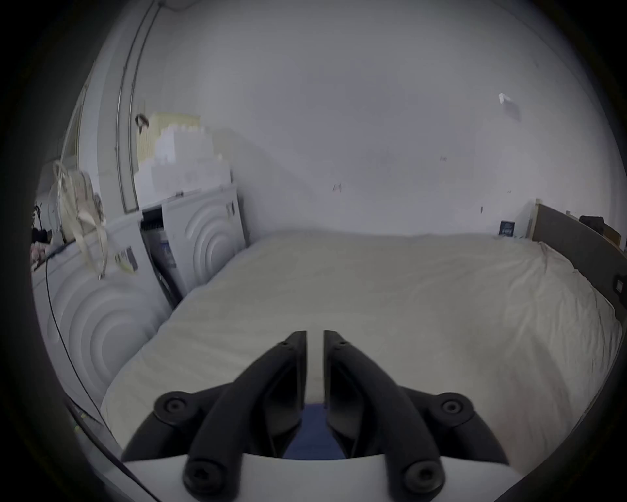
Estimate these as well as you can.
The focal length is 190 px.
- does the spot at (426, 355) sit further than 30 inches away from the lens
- no
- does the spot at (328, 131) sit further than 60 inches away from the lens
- no
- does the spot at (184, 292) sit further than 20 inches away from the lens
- yes
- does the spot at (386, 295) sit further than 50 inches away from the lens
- no
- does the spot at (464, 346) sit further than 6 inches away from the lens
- yes
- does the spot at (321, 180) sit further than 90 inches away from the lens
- no
